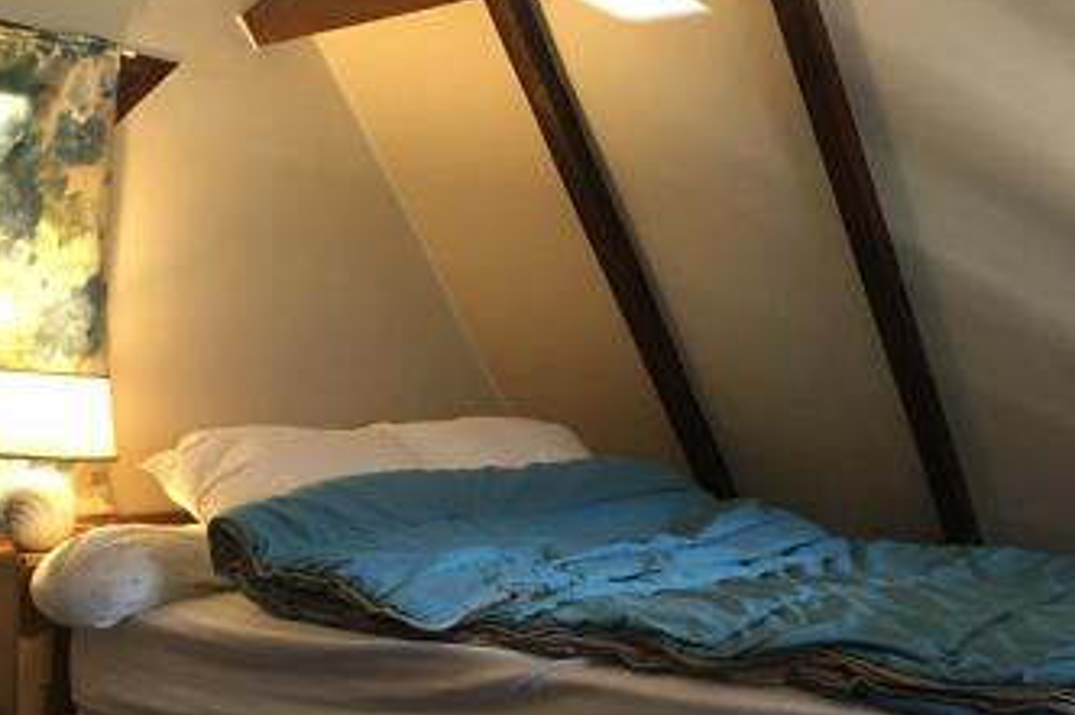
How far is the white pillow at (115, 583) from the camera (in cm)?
278.7
